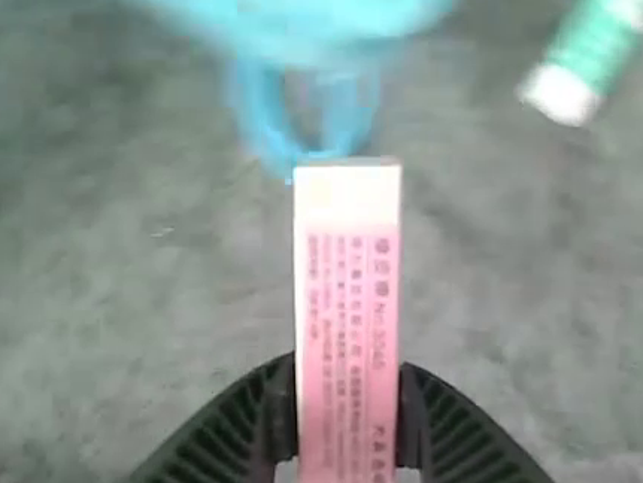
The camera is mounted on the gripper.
From the camera, how far is the green-white tube at (621, 12)? (in centimetres) No need to be exact.
21
In three-dimensional space, how far apart are the spot at (615, 239) and the green-white tube at (621, 12)? (in centimetres) No need to be exact.
8
camera to the spot at (269, 388) distance pls
(in centimetres) No need to be exact.
12
